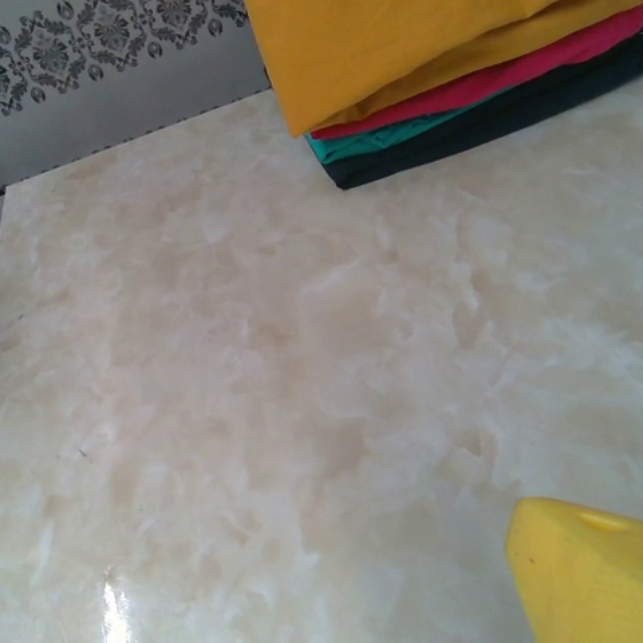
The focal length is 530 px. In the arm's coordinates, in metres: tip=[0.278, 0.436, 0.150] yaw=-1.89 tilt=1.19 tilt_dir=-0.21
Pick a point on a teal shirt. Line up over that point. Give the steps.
Teal shirt: pixel (379, 141)
Going straight down, the gripper lands: below the picture
Offset right in the picture ≈ 0.064 m
Offset up in the picture ≈ 0.281 m
Picture right, in the arm's axes = (cos(yaw), sin(yaw)) = (cos(-1.89), sin(-1.89)) = (-0.314, -0.949)
Picture up, in the arm's axes = (-sin(yaw), cos(yaw)) = (0.949, -0.314)
Move = offset right × picture right + offset up × picture up = 0.064 × (-0.314, -0.949) + 0.281 × (0.949, -0.314) = (0.247, -0.149) m
Goal = tip + move = (0.278, 0.436) + (0.247, -0.149) = (0.525, 0.287) m
Distance to move = √(0.247² + (-0.149)²) = 0.288 m
Already lined up (within 0.02 m)? 0.288 ≥ 0.02, so no
